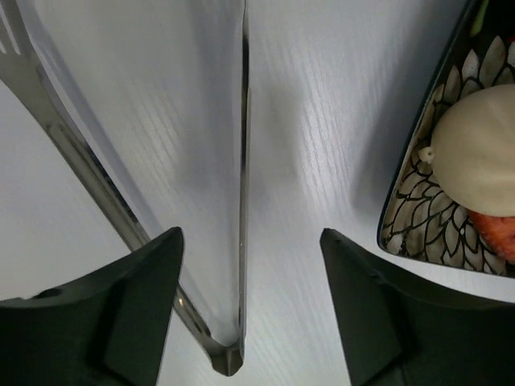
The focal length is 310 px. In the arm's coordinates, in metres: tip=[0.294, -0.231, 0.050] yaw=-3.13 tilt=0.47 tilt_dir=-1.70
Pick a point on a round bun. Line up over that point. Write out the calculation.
Round bun: at (471, 153)
Where the gripper would land: (251, 203)
Error right in the picture ≈ 0.089 m
Error up in the picture ≈ 0.042 m
Picture right, in the arm's axes = (cos(yaw), sin(yaw)) = (cos(-3.13), sin(-3.13)) = (-1.000, -0.012)
Picture up, in the arm's axes = (-sin(yaw), cos(yaw)) = (0.012, -1.000)
Move = error right × picture right + error up × picture up = 0.089 × (-1.000, -0.012) + 0.042 × (0.012, -1.000) = (-0.088, -0.043) m
New position = tip + move = (0.294, -0.231) + (-0.088, -0.043) = (0.206, -0.274) m
Length of the move = √((-0.088)² + (-0.043)²) = 0.098 m
Lined up before moving (within 0.02 m)? 0.098 ≥ 0.02, so no
